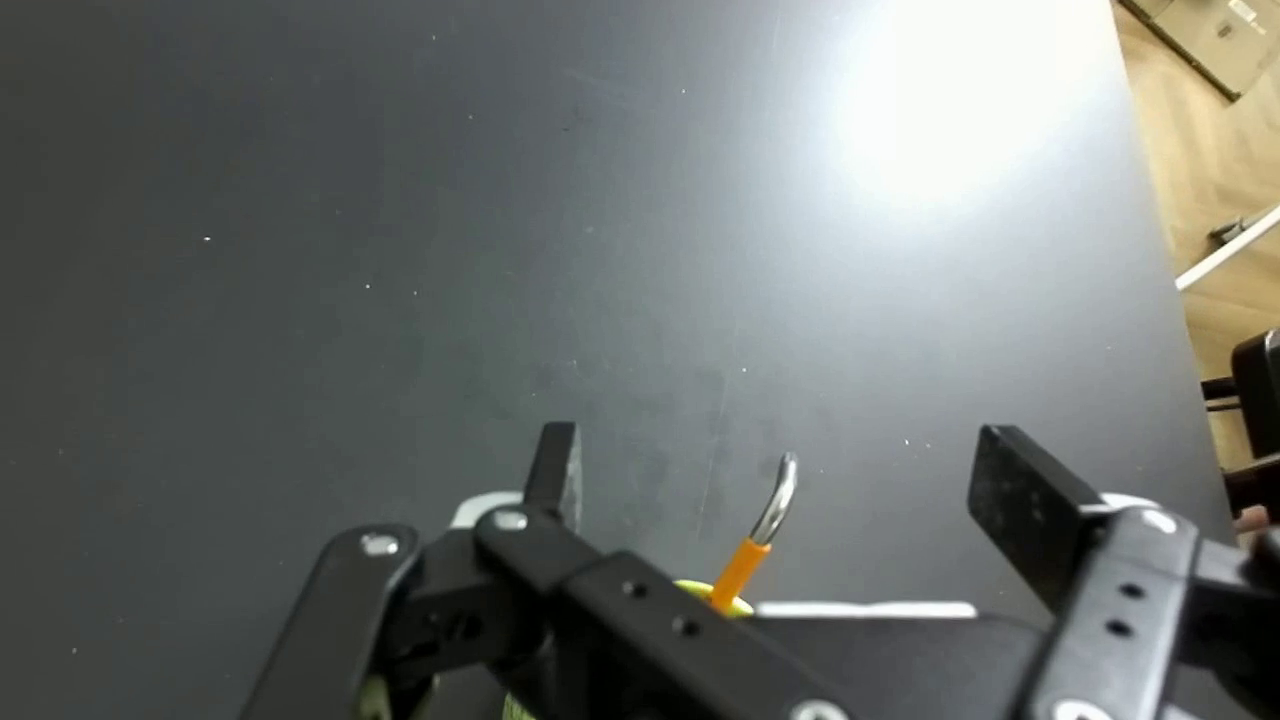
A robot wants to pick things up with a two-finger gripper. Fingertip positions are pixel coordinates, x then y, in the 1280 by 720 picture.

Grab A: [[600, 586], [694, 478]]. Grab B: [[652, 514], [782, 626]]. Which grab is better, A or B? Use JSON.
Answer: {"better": "B", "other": "misses"}

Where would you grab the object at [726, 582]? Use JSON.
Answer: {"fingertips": [[675, 544], [748, 609]]}

